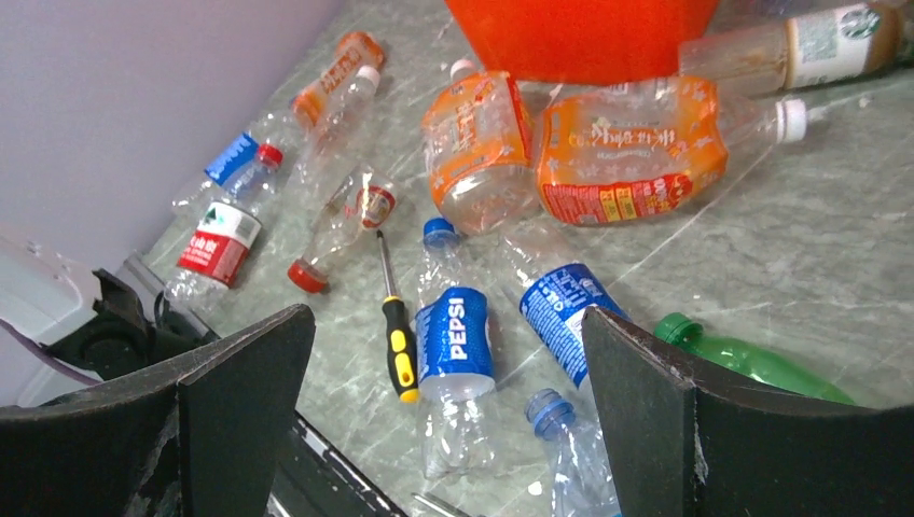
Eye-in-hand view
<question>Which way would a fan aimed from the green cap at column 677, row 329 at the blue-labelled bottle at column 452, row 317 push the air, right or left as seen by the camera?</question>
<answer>Left</answer>
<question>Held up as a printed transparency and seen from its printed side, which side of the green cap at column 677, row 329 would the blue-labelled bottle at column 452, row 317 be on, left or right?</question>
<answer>Left</answer>
